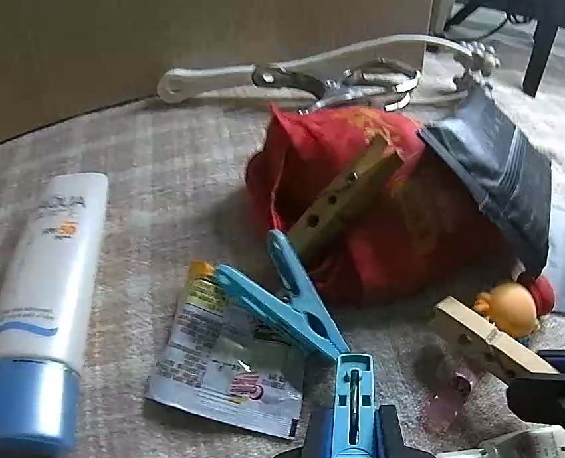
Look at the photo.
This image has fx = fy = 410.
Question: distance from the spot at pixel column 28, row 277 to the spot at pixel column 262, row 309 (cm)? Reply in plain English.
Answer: ~10.0 cm

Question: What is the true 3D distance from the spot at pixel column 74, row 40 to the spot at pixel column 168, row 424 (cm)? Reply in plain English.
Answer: About 25.6 cm apart.

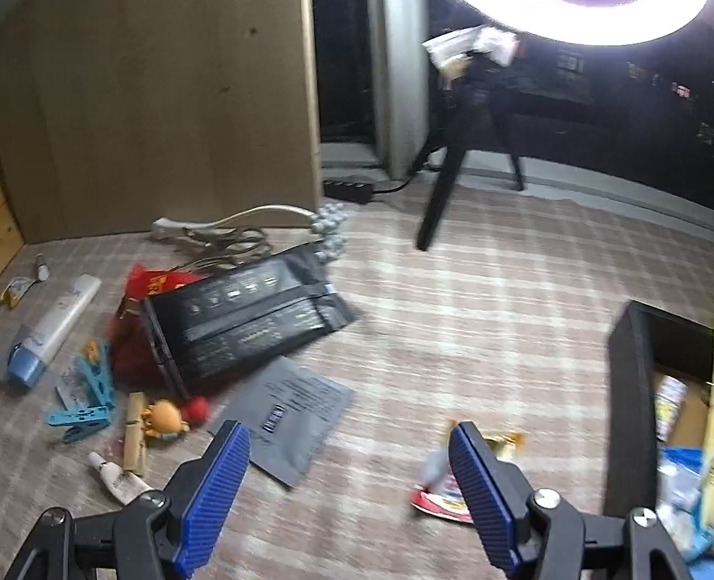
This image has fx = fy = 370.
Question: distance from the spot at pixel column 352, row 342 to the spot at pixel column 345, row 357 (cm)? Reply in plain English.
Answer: ~1.4 cm

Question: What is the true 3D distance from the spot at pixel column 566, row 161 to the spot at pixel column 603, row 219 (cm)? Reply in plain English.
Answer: About 10.2 cm apart.

